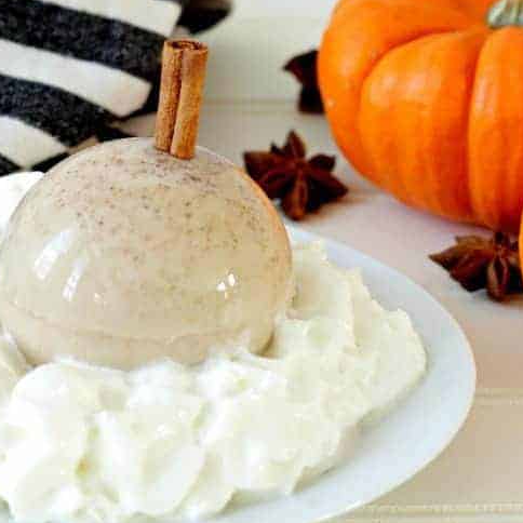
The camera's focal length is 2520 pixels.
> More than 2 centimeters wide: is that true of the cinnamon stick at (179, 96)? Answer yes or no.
no
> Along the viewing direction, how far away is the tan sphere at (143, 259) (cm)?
Its depth is about 53.7 centimeters.
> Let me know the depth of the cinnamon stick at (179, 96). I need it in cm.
The camera is 55.5 centimeters from the cinnamon stick at (179, 96).
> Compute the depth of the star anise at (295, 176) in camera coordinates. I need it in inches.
Approximately 26.9 inches.
